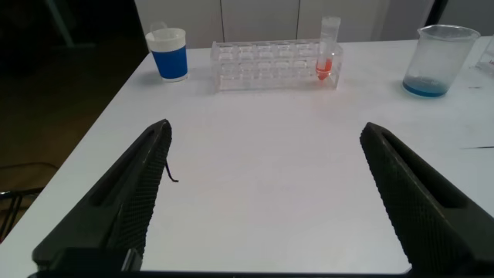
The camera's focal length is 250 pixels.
Is the breadth of the blue-and-white paper cup smaller than 9.5 cm? True or false?
Answer:
true
Give the depth of the test tube relative to the camera. A rough figure will do.
Answer:
42 cm
